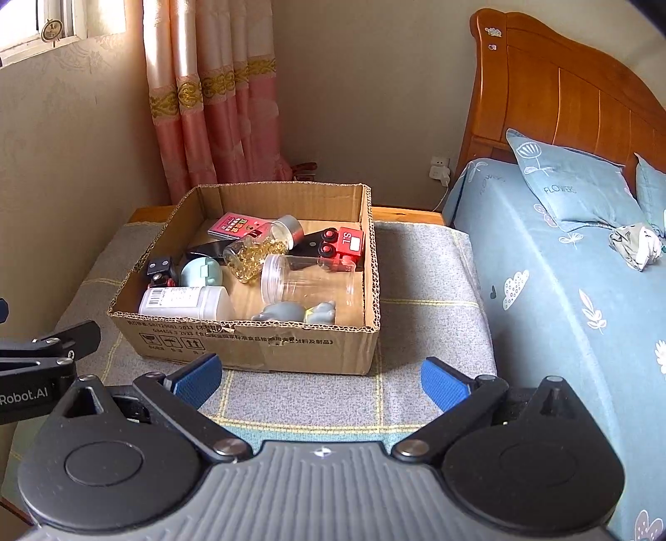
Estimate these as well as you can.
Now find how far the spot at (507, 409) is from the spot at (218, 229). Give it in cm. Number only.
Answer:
40.6
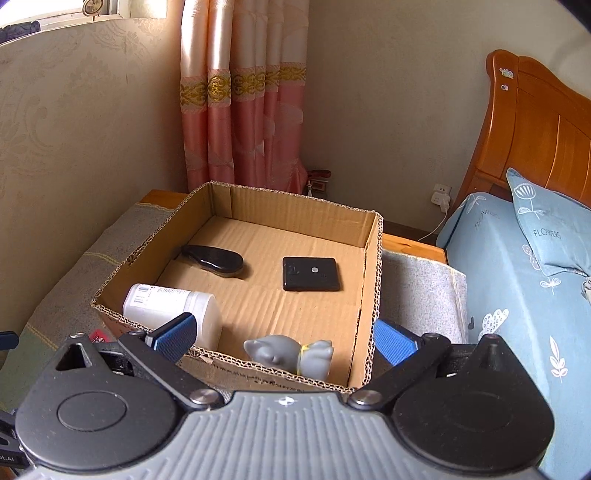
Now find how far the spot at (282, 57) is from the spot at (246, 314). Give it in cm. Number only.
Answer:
74.8
